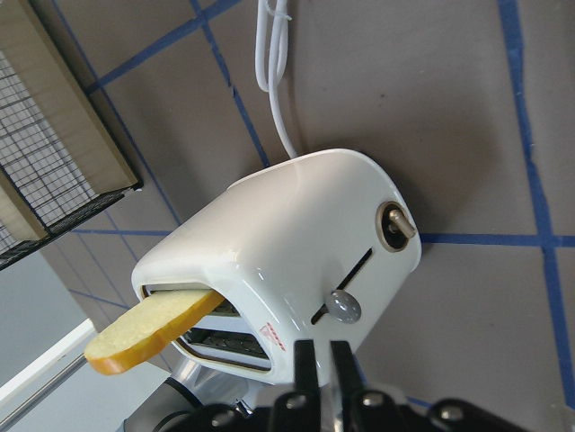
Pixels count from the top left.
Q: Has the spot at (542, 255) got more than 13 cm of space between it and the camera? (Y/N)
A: Y
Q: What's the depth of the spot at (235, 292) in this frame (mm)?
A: 270 mm
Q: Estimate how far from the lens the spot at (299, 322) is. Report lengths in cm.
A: 25.8 cm
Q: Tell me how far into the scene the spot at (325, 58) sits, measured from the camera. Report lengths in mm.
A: 323 mm
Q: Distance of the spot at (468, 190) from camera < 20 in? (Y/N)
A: Y
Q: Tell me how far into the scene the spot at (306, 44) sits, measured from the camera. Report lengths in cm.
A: 32.7 cm
